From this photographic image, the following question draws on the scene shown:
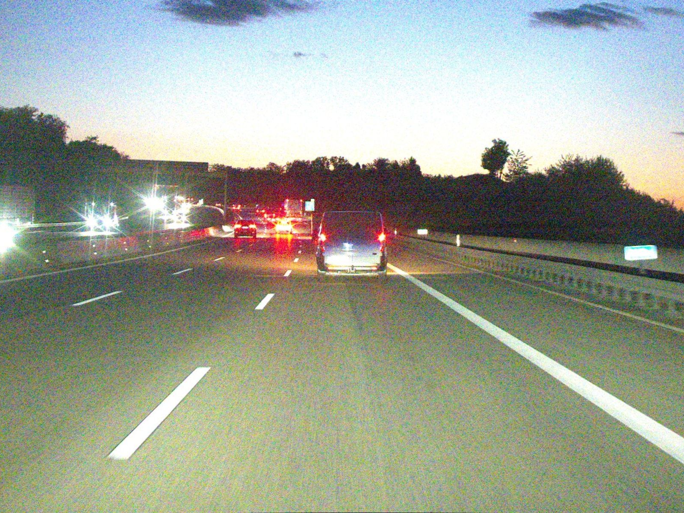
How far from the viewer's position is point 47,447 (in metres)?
9.99

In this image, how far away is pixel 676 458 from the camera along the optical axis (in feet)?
32.5

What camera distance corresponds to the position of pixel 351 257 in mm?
38975

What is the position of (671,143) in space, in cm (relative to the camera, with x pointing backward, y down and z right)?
(-2930, -225, 661)

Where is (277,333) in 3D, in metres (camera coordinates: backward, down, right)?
(-20.83, 1.09, -0.92)

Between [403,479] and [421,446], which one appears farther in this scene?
[421,446]

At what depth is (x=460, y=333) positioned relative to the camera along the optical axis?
21.4 m

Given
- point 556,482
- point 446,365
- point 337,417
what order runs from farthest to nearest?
point 446,365 → point 337,417 → point 556,482

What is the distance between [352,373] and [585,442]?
208 inches

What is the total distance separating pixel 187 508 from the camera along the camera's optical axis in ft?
26.1

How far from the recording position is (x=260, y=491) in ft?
28.3

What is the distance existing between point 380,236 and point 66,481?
99.4ft

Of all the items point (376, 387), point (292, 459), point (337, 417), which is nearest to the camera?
point (292, 459)

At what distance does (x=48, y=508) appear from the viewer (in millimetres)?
7963

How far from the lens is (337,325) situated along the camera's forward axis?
2288 centimetres

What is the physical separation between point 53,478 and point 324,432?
2.80 m

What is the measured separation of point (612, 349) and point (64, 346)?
6.94 meters

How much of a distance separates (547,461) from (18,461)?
3.48 meters

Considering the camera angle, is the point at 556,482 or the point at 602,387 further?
the point at 602,387

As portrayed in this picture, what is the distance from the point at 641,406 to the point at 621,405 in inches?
6.9

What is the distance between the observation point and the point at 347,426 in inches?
451

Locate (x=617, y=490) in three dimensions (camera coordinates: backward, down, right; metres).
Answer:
(-8.62, 1.37, 1.62)

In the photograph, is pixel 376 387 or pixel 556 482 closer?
pixel 556 482
